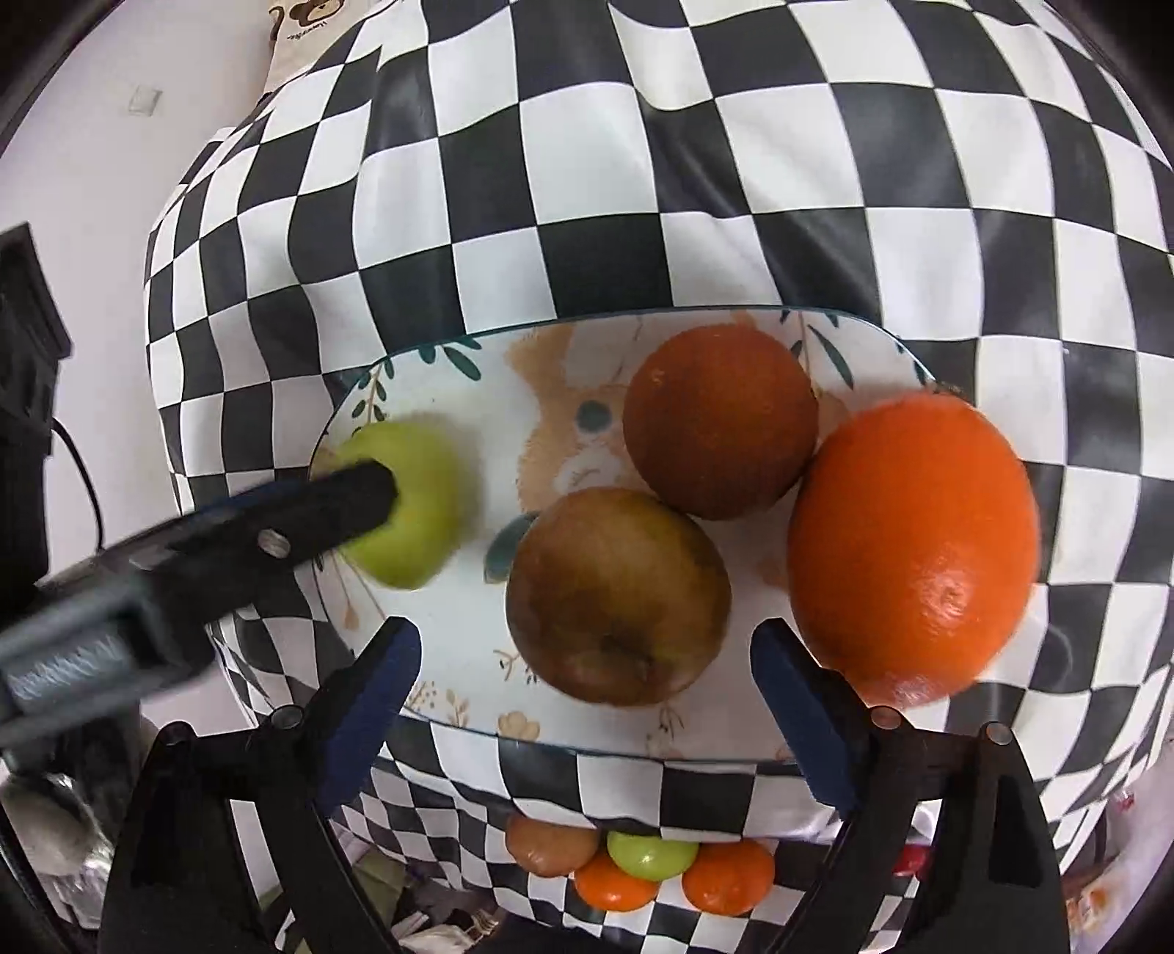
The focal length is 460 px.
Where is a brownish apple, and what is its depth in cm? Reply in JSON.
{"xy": [617, 595], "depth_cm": 11.1}
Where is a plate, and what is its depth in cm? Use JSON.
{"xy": [470, 368], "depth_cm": 16.1}
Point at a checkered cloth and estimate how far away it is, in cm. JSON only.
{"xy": [588, 184], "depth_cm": 11.2}
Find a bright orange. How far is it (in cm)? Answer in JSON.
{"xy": [914, 544], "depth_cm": 7.9}
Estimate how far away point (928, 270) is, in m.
0.10
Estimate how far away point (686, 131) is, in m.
0.11
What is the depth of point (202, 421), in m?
0.18
